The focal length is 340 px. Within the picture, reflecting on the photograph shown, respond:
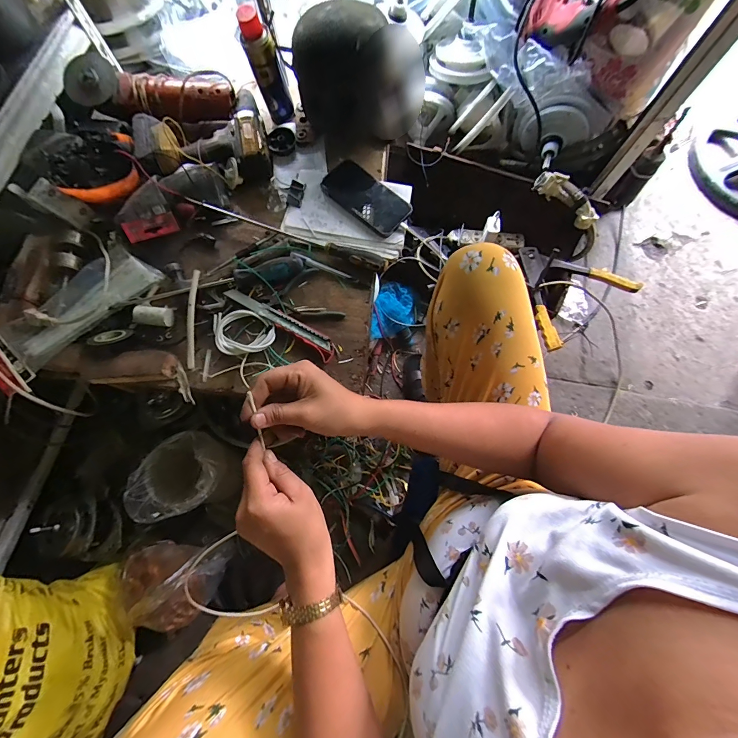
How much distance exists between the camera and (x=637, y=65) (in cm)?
60.2

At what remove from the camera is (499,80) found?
26.79 inches

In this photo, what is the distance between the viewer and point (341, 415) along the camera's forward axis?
34.0 cm

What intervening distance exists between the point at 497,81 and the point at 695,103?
49.46 inches

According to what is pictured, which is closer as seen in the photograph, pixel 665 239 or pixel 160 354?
pixel 160 354

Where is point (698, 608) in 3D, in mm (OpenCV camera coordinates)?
(160, 116, 167)

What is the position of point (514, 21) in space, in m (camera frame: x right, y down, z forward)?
(0.274, -0.652, 0.647)

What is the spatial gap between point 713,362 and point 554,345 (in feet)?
1.694

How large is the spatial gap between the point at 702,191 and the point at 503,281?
43.99 inches

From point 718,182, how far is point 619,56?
2.484 ft

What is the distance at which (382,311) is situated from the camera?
0.852 meters

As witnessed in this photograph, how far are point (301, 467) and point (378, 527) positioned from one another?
0.727 feet

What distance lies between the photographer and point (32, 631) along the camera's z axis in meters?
0.541

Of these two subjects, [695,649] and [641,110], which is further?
[641,110]

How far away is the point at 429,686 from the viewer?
0.253 m

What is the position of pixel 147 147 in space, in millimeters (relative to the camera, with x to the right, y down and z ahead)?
(-372, -373, 579)

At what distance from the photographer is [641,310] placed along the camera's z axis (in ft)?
3.075

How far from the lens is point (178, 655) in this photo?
28.03 inches

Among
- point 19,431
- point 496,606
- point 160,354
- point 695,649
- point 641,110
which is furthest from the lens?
point 19,431

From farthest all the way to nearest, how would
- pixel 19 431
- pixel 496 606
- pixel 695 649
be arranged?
pixel 19 431, pixel 496 606, pixel 695 649

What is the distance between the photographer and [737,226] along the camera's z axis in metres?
1.045

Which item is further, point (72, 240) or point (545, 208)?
point (545, 208)

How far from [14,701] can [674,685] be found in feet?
2.695
